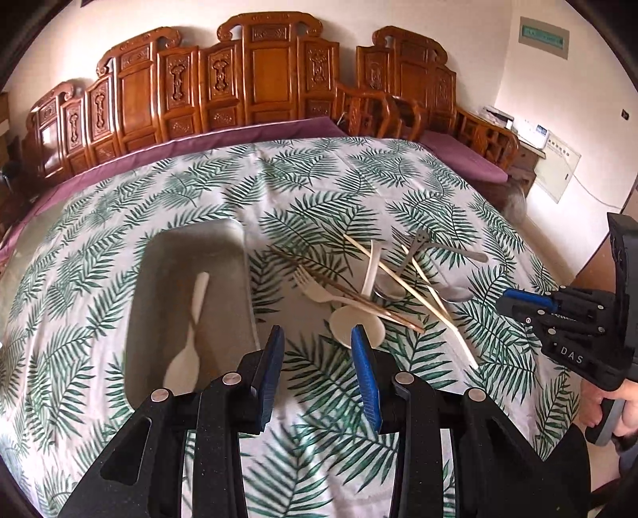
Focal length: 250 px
Input: At what distance from the camera does the spot at pixel (438, 247) appear, in millimetres?
Output: 332
Input: Which is nearer in depth, the spot at pixel (438, 131) or the spot at pixel (474, 136)?
Output: spot at pixel (474, 136)
Input: Let me know the depth of the spot at pixel (437, 396). (in millimetres)
Output: 71
Input: In three-dimensional space, how far apart are the spot at pixel (438, 247) and the spot at pixel (474, 136), in millimetres?
Output: 1282
Input: Is the spot at pixel (207, 310) or the spot at pixel (167, 179) the nearer one?
Output: spot at pixel (207, 310)
Input: Less than 90 mm from the camera: is that where the spot at pixel (295, 388) is?
Output: No.
Input: In the actual world, the spot at pixel (207, 310) is how far from the spot at pixel (167, 179), in millimetres?
Output: 372
